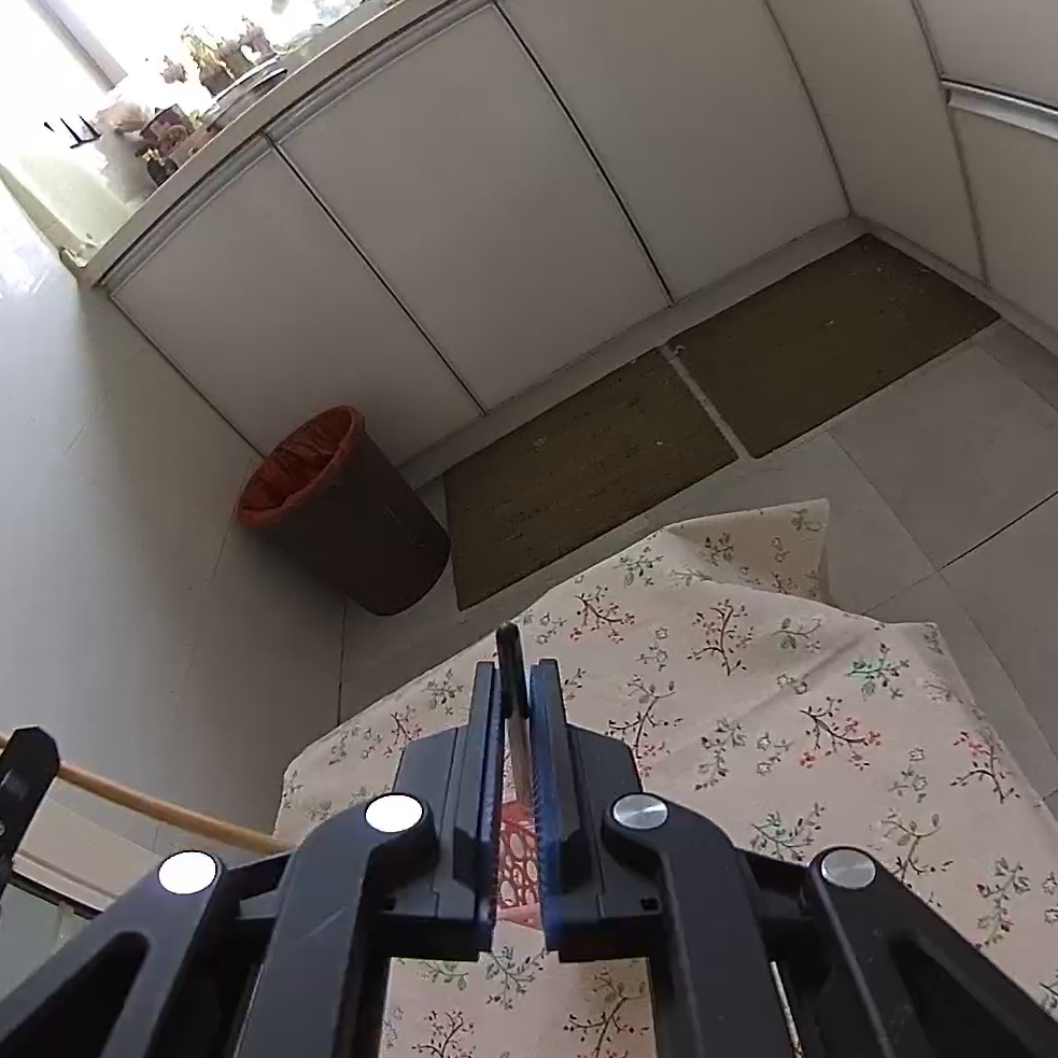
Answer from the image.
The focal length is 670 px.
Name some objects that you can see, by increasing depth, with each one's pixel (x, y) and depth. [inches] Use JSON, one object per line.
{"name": "white cabinet", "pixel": [453, 166], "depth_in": 36.7}
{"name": "brown trash can", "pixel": [327, 495], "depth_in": 37.9}
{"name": "dark floor mat", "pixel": [780, 362], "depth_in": 40.3}
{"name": "white cabinet", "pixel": [261, 300], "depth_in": 40.5}
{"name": "dark floor mat", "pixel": [635, 437], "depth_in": 43.4}

